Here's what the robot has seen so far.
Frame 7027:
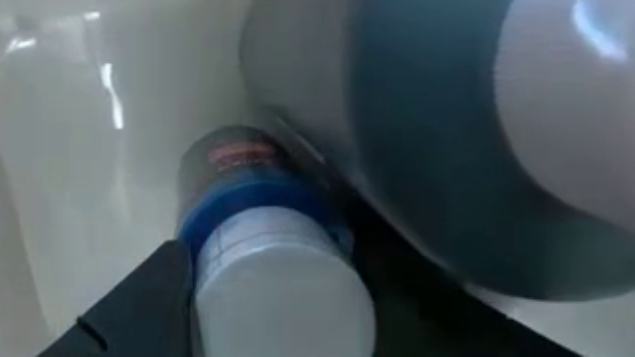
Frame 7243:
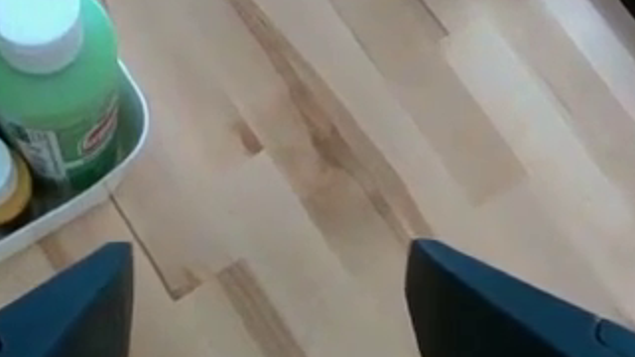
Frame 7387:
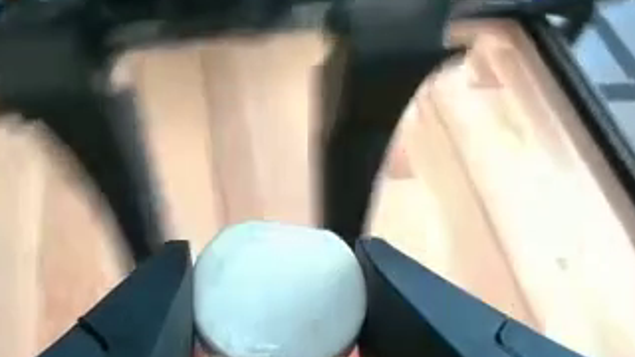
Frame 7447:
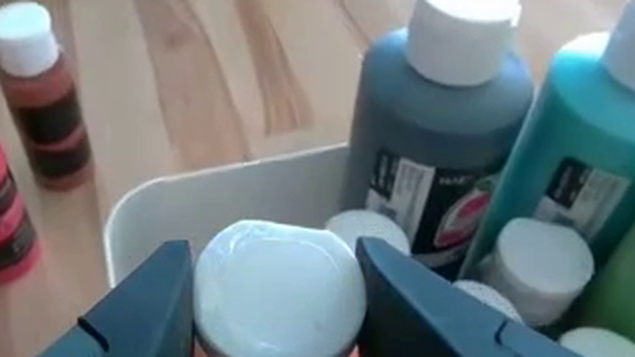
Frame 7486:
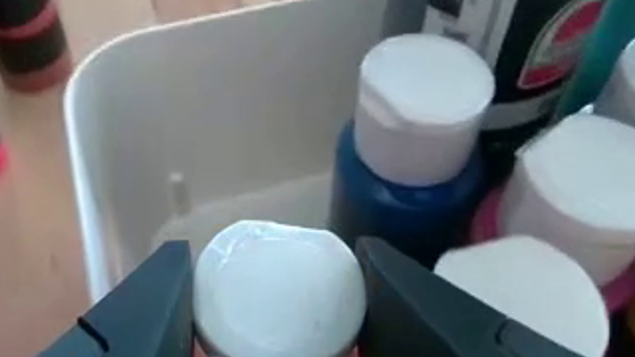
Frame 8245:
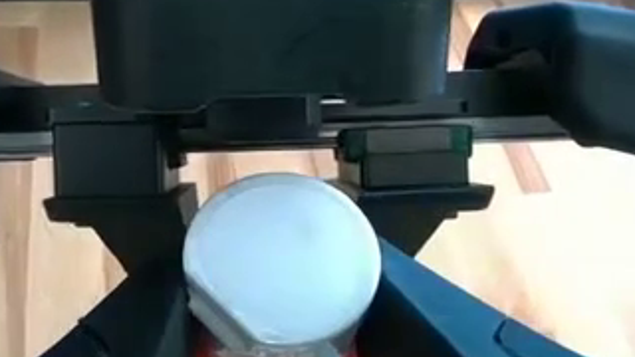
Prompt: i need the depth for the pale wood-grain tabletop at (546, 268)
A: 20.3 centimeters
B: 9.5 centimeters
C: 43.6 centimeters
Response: C

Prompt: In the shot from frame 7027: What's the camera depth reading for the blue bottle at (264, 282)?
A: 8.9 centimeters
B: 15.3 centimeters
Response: A

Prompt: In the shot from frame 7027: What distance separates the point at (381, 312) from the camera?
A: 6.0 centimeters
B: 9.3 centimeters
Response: B

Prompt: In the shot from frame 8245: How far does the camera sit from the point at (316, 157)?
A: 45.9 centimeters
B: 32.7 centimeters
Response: A

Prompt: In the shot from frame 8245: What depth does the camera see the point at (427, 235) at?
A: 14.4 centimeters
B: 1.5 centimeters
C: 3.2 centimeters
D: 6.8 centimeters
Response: A

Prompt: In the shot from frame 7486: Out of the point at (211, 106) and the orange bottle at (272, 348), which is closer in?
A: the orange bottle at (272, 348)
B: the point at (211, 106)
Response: A

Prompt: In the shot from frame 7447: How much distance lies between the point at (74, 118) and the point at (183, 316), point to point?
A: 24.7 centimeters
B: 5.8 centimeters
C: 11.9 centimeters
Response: A

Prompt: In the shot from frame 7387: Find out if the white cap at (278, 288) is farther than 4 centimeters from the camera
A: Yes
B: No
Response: A

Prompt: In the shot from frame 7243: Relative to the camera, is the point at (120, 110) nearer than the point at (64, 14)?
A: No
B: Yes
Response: A

